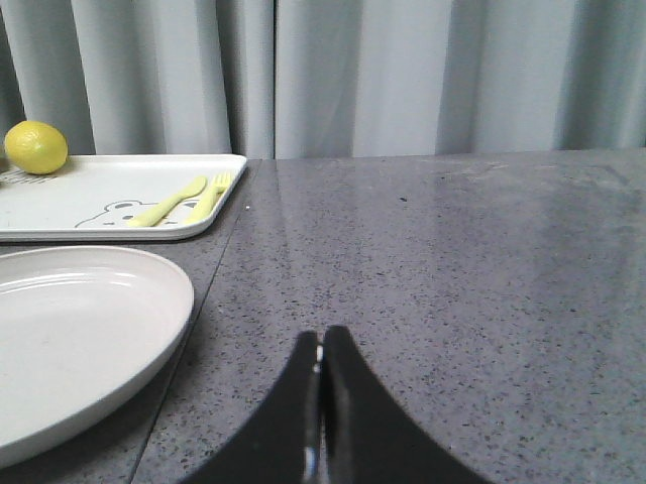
[INFO] further back: the spot at pixel 528,220 or the spot at pixel 609,26: the spot at pixel 609,26
[INFO] more distant of the spot at pixel 211,380 / the spot at pixel 627,159: the spot at pixel 627,159
[INFO] the spot at pixel 280,391 distance from lens: 3.4in
